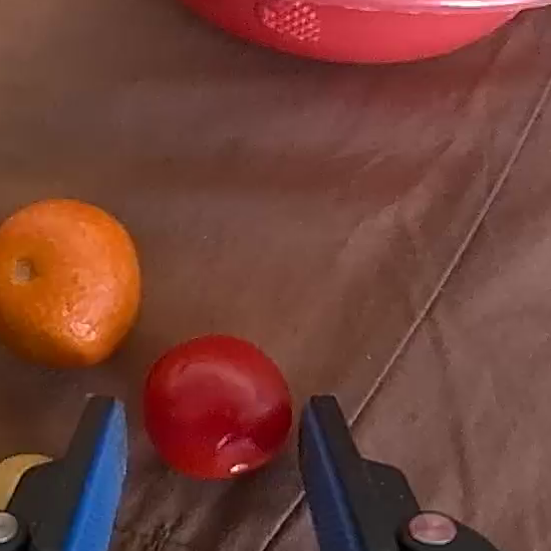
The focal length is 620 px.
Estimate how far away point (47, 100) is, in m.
0.193
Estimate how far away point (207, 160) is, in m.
0.177
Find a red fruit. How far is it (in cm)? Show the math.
Location: (217, 404)
Edges: (146, 431), (286, 384)
Span in the image = sqrt((286 - 146)^2 + (431 - 384)^2) = 148 px
Physical span: about 3.1 cm
Depth = focal length * physical span / span in the image = 620 * 3.1 / 148 = 13.0 cm
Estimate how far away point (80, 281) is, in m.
0.129
